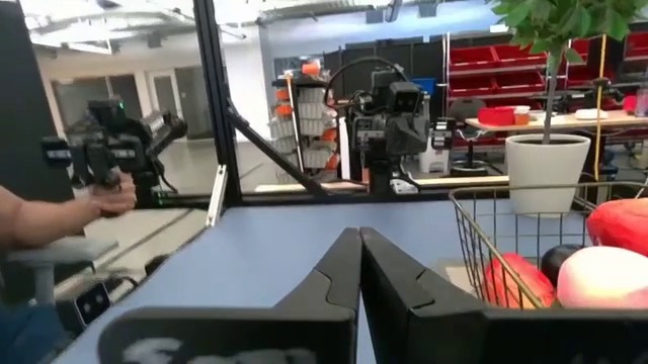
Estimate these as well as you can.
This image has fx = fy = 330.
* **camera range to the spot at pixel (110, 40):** 3.96 m
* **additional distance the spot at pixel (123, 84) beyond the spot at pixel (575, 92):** 1.67 m
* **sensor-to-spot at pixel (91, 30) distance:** 3.89 m
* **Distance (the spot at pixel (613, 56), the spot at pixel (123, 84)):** 5.29 m
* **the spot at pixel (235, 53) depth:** 4.48 m
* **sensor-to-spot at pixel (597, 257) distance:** 0.25 m
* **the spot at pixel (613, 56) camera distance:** 2.95 m
